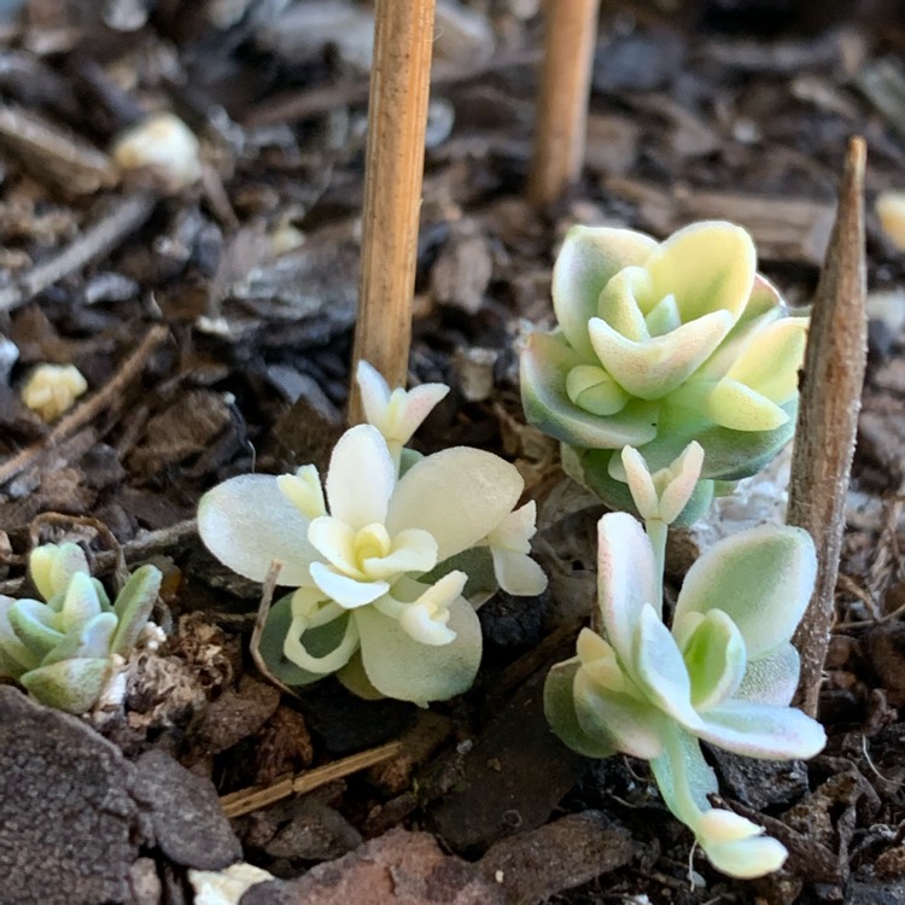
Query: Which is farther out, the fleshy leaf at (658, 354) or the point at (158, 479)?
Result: The point at (158, 479).
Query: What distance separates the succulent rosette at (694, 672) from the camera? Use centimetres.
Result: 11.9 cm.
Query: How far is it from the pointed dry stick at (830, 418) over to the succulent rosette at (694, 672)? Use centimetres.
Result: 2.1 cm.
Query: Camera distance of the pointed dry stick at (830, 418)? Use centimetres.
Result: 12.4 cm.
